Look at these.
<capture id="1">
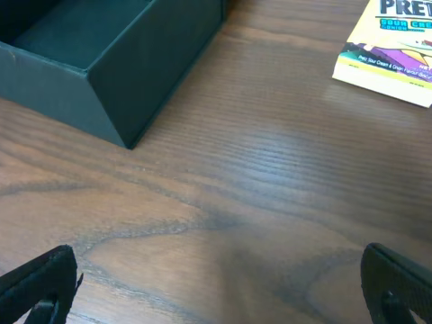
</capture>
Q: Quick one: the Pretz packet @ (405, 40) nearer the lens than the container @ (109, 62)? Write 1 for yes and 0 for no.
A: 0
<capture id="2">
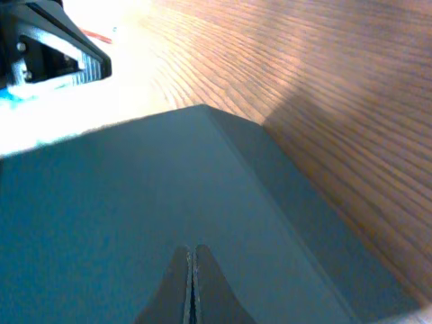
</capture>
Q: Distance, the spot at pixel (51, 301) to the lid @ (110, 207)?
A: ~58 mm
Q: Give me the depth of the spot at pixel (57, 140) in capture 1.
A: ~235 mm
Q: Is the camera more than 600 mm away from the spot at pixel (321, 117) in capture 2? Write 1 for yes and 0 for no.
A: 0
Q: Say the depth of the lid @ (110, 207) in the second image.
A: ~173 mm
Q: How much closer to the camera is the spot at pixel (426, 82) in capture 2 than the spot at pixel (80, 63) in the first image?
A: 70 mm
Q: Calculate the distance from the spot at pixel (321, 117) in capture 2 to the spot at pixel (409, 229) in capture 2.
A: ~109 mm
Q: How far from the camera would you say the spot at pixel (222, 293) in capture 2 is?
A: ~63 mm
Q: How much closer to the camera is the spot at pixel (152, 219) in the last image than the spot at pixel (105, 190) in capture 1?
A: 39 mm
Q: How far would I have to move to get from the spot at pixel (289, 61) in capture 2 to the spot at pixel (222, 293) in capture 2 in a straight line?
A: ~282 mm
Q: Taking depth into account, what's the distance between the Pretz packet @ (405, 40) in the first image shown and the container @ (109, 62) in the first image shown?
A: ~228 mm
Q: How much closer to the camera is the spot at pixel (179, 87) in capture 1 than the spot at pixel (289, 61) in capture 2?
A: 45 mm
